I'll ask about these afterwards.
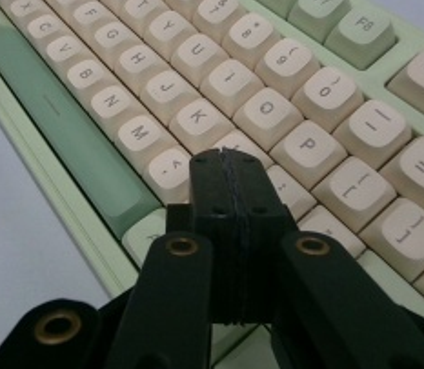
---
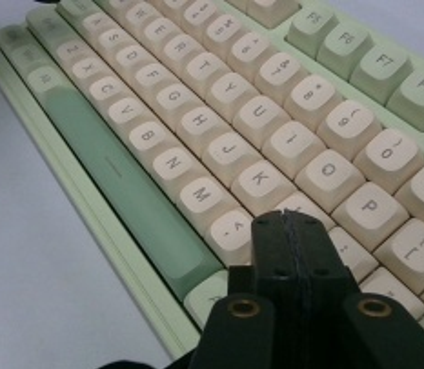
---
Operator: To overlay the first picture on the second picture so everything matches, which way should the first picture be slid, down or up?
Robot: down
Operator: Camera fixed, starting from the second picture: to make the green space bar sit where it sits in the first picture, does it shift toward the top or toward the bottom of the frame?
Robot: toward the top
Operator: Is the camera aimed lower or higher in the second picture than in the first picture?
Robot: higher
